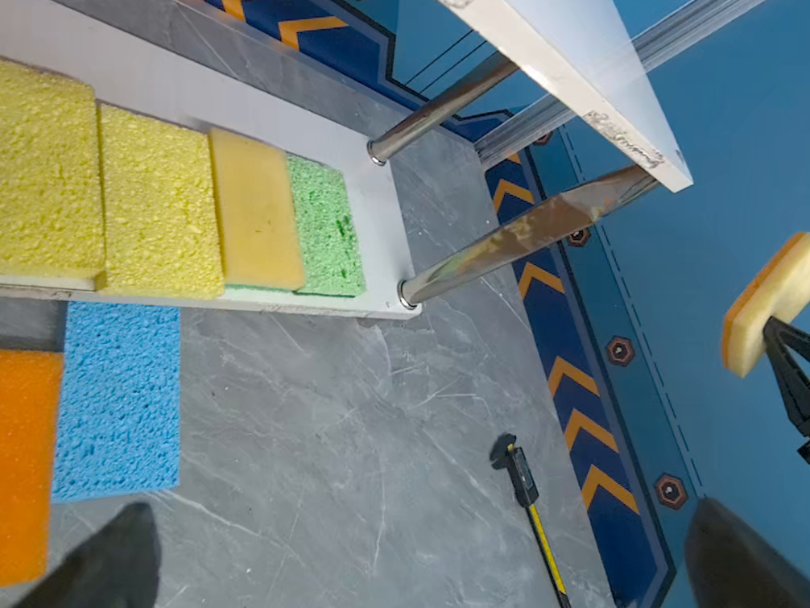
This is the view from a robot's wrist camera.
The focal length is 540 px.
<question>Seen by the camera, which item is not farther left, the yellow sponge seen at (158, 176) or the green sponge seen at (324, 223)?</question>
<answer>the green sponge</answer>
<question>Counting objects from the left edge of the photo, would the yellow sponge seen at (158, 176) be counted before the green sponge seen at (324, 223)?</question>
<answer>yes</answer>
